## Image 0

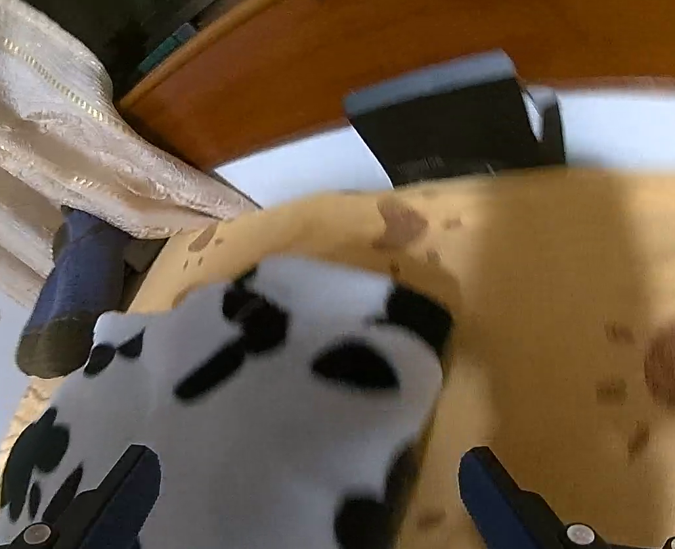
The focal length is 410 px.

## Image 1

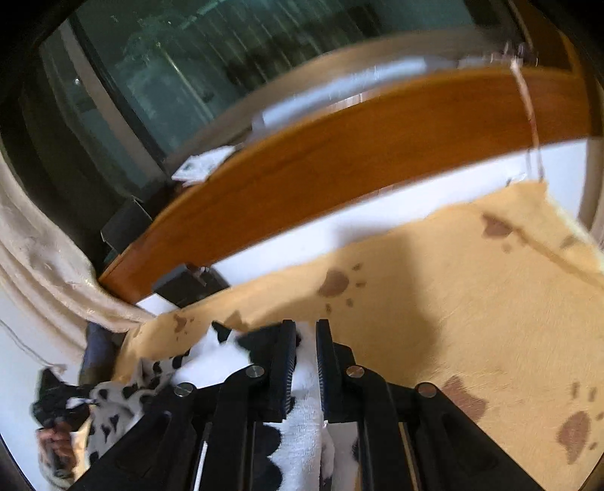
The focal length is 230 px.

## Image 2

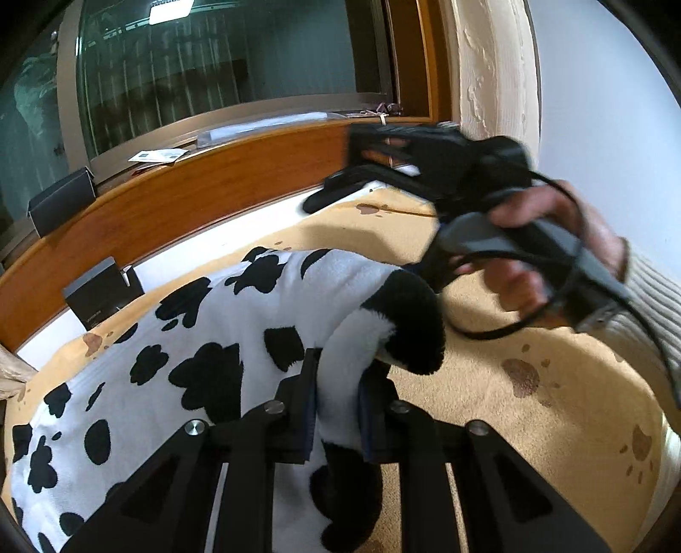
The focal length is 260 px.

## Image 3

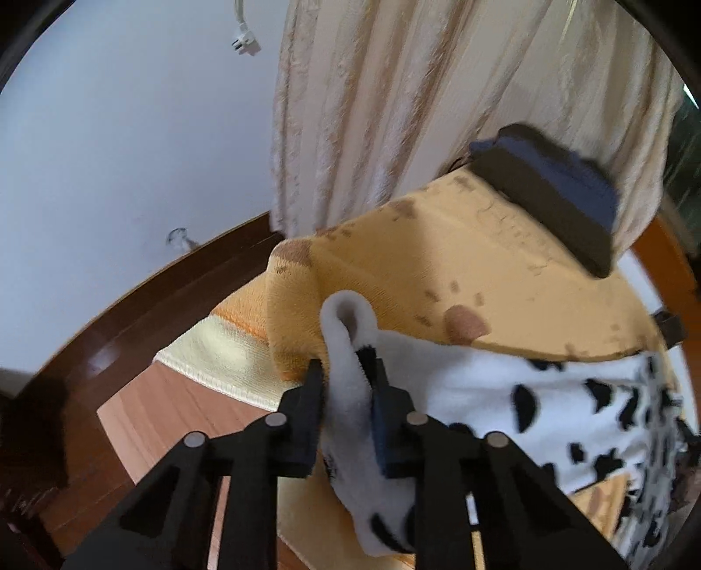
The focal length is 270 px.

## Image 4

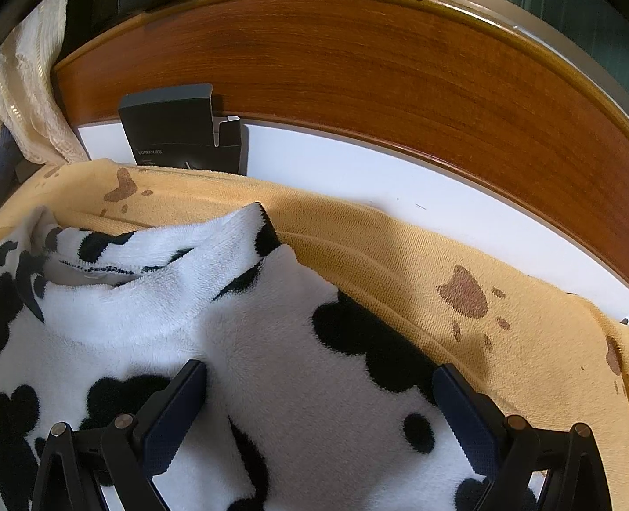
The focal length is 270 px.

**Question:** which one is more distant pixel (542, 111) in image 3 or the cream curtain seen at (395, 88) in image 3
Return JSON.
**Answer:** {"answer": "cream curtain seen at (395, 88) in image 3"}

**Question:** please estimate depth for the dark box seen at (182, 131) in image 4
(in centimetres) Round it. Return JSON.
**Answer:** {"answer_cm": 21}

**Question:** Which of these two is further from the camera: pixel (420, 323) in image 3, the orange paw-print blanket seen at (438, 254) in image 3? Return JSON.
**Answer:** {"answer": "orange paw-print blanket seen at (438, 254) in image 3"}

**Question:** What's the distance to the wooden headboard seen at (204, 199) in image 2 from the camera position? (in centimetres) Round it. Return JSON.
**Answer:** {"answer_cm": 33}

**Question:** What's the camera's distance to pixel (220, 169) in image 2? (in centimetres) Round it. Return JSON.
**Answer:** {"answer_cm": 32}

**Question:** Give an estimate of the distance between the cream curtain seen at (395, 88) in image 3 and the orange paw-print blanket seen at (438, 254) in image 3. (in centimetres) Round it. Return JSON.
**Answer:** {"answer_cm": 48}

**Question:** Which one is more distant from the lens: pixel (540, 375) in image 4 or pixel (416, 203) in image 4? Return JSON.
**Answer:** {"answer": "pixel (416, 203) in image 4"}

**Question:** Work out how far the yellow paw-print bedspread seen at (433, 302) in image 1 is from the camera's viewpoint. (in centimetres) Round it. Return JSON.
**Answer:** {"answer_cm": 19}

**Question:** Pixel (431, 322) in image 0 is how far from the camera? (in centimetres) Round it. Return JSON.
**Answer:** {"answer_cm": 17}

